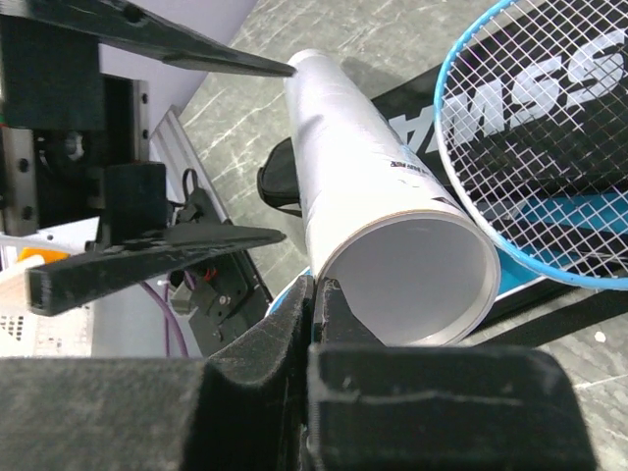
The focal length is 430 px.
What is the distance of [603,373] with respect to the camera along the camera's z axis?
0.28 meters

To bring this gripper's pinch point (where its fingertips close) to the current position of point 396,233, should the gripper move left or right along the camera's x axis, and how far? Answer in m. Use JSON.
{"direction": "right", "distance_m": 0.028}

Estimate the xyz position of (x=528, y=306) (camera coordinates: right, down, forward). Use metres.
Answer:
(0.163, 0.054, 0.313)

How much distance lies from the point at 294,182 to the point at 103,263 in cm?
24.1

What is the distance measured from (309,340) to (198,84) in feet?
2.25

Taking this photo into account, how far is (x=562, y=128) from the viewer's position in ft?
0.99

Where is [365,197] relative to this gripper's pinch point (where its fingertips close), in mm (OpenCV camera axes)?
(15, -31, -3)

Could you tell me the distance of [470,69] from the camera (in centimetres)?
36.3

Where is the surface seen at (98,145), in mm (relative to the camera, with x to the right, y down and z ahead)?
(-112, -47, 226)

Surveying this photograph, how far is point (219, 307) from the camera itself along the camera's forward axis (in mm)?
532

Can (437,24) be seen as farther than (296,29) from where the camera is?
No

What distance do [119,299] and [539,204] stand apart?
64.3 centimetres

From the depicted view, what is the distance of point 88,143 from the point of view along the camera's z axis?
221 millimetres

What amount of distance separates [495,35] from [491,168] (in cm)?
12.7

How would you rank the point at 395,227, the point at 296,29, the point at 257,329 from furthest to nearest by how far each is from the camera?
the point at 296,29 → the point at 395,227 → the point at 257,329

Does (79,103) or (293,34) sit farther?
(293,34)

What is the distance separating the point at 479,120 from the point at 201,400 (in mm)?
368

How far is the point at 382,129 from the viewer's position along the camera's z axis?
209 mm

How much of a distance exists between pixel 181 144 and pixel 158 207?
458mm

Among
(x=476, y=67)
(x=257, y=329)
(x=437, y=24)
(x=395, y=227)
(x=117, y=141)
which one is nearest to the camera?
(x=257, y=329)

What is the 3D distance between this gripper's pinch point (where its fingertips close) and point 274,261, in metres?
0.36

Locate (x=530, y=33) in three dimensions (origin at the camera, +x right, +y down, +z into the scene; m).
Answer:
(0.176, -0.164, 0.334)

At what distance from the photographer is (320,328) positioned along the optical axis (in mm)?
98

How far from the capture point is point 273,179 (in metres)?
0.43

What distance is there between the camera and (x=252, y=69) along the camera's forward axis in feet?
0.70

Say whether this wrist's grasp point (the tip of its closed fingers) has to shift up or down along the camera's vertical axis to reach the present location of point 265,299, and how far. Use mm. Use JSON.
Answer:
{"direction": "down", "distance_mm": 56}

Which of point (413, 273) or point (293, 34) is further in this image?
point (293, 34)
